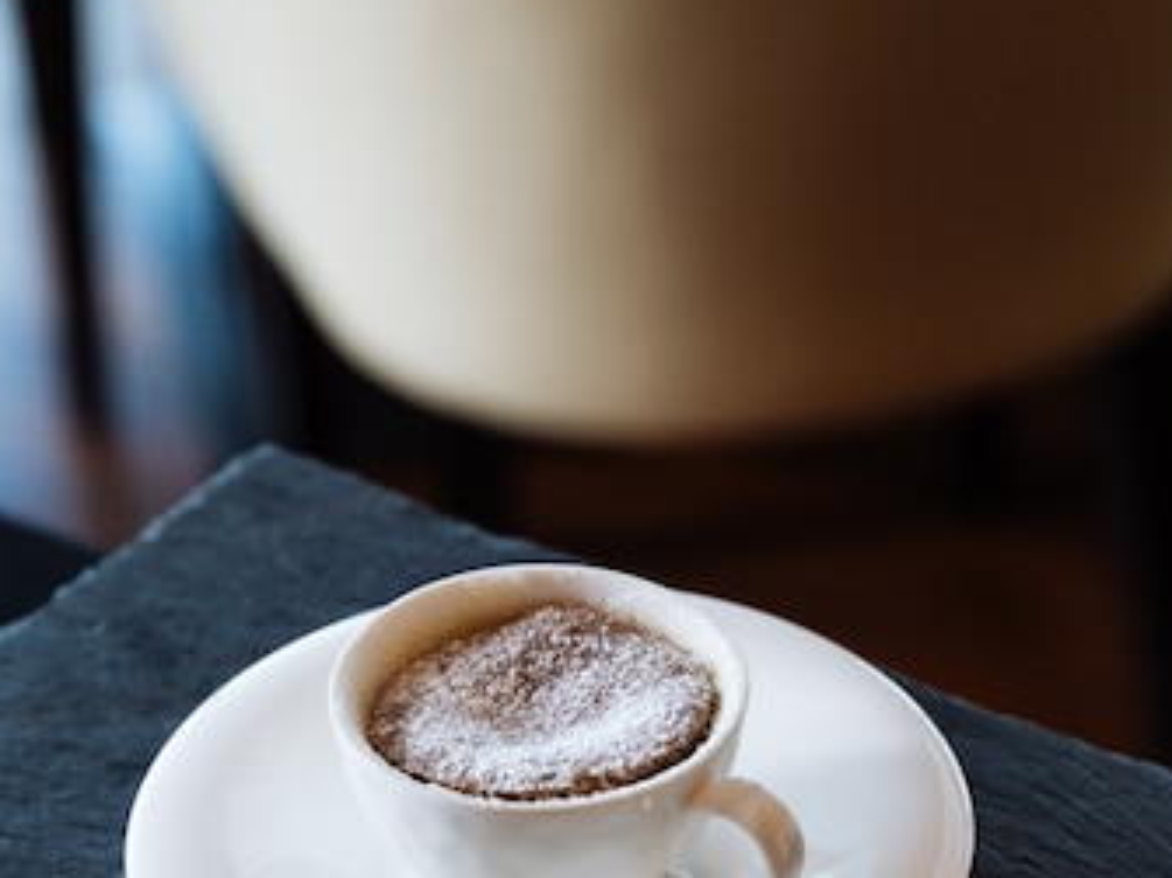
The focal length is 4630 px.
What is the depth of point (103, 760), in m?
0.953
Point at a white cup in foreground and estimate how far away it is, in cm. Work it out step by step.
Pixel: (575, 820)
Edge pixels: (341, 652), (799, 865)
Size in the image = √((799 − 341)² + (865 − 652)²) = 505 px
True size ≈ 9.5 cm
Distance = focal length × true size / size in the image = 4630 × 9.5 / 505 = 87.1 cm
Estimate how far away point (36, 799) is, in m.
0.941
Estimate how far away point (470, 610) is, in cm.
90.8
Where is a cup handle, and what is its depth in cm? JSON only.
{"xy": [760, 841], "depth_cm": 85.9}
